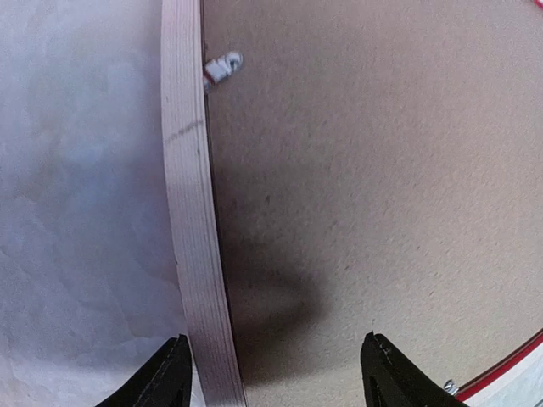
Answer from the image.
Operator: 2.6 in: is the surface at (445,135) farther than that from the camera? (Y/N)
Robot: Y
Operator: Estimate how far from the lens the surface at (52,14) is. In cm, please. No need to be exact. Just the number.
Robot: 10
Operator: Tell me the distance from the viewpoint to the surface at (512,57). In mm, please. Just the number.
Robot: 150
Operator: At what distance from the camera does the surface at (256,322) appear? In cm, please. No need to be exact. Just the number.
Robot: 11
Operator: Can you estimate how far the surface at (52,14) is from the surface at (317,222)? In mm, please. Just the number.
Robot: 162
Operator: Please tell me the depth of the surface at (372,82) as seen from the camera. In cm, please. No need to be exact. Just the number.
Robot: 12
